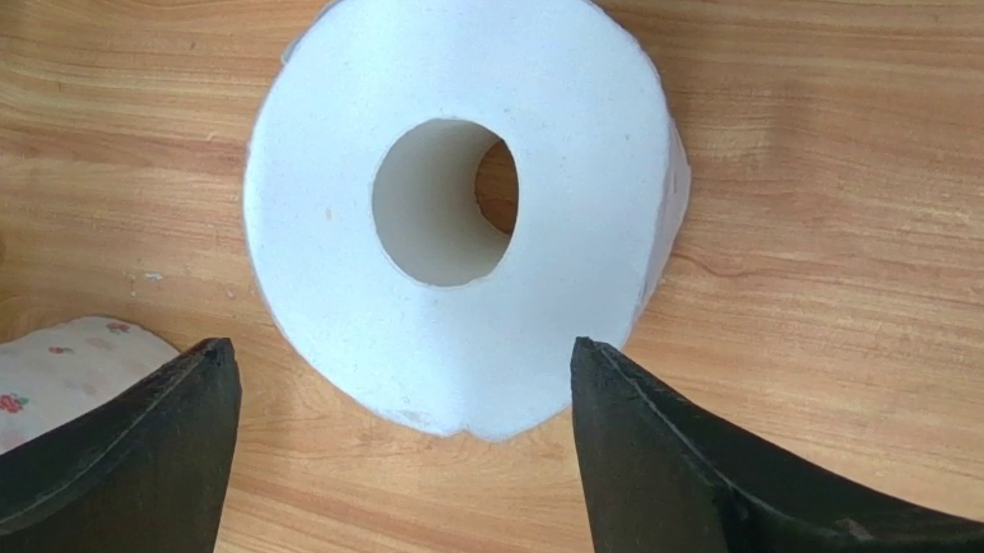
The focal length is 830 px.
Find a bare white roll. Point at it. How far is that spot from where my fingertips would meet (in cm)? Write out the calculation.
Where the fingertips would meet: at (400, 355), depth ~ 14.9 cm
Bare white roll: at (462, 55), depth ~ 18.9 cm
Ahead = object depth - fingertip depth = 18.9 - 14.9 = 4.0 cm
Right of the fingertips ~ 1.4 cm
Down from the fingertips ~ -6.4 cm
Distance = sqrt(ahead**2 + right**2 + down**2) = sqrt(4.0**2 + 1.4**2 + (-6.4)**2) = 7.7 cm
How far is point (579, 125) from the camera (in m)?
0.182
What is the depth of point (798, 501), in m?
0.074
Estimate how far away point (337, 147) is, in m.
0.201
